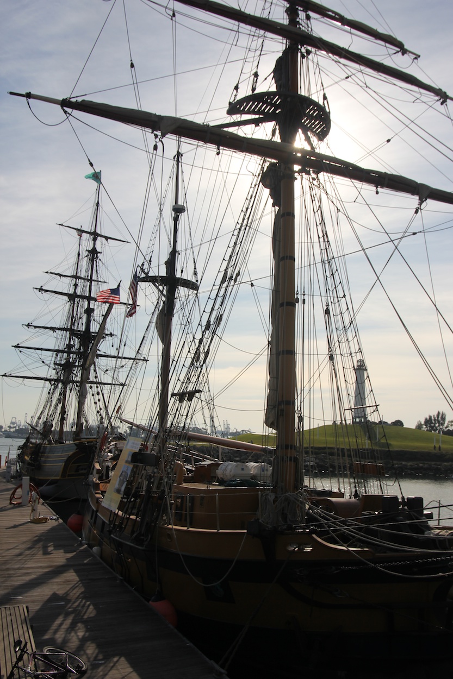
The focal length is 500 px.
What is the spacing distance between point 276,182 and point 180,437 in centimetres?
724

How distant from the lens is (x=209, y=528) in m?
10.3

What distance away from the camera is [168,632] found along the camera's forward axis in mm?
8391

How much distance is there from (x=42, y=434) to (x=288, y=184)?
32.5 metres

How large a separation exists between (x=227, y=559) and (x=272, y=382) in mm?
4027

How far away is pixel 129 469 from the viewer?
12.9m

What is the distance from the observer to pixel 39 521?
17.2 m

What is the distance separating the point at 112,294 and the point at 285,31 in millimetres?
17932

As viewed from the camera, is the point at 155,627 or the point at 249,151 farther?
the point at 249,151

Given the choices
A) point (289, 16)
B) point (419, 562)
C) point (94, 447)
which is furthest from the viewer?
point (94, 447)

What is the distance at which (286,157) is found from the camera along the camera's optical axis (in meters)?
12.6

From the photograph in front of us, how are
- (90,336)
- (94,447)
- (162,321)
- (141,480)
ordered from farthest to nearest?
(90,336) > (94,447) > (162,321) > (141,480)

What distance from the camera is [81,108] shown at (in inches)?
488

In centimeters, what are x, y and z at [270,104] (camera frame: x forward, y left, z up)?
(1376, -120, 643)

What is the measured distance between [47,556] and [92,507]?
13.1 feet

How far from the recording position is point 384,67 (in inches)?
615

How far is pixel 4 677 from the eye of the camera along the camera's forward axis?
20.3ft

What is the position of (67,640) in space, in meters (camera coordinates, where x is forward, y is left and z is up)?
(7.85, 2.48, -4.69)

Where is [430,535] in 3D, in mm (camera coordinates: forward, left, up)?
(8562, -3469, -3326)

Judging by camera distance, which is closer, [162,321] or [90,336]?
[162,321]

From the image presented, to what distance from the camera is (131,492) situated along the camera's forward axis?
12680 mm

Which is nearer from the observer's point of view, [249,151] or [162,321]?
[249,151]

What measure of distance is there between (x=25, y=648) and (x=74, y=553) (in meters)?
7.18
